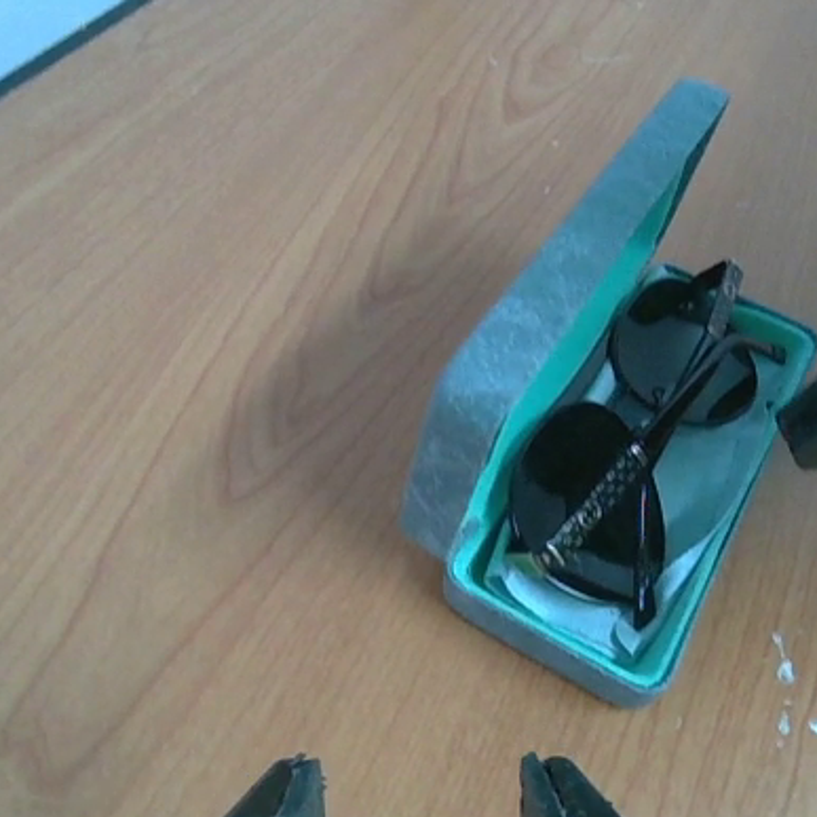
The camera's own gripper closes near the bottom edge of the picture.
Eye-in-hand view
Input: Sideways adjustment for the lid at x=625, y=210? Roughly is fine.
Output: Right by 5 cm
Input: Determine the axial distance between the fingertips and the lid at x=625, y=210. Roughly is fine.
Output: Approximately 15 cm
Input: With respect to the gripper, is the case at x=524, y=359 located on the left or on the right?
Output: Right
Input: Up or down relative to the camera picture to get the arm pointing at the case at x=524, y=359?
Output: Up
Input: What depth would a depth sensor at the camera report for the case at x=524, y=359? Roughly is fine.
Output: Approximately 17 cm
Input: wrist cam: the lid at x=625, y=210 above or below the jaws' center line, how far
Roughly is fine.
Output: Up by 5 cm
